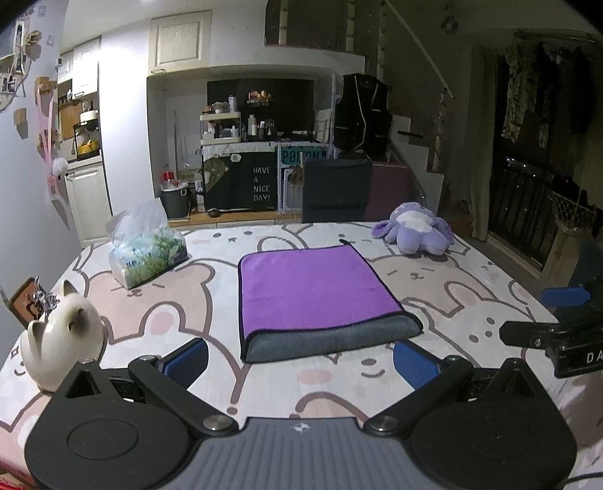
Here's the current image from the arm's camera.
the point at 494,111 depth beyond the point at 235,58:
0.54 m
the point at 122,190 depth beyond the point at 163,68:
0.44 m
depth reading for the point at 88,191:
1.82 m
the point at 167,106 distance to camera:
1.99 m
depth to the point at 153,135:
1.84 m
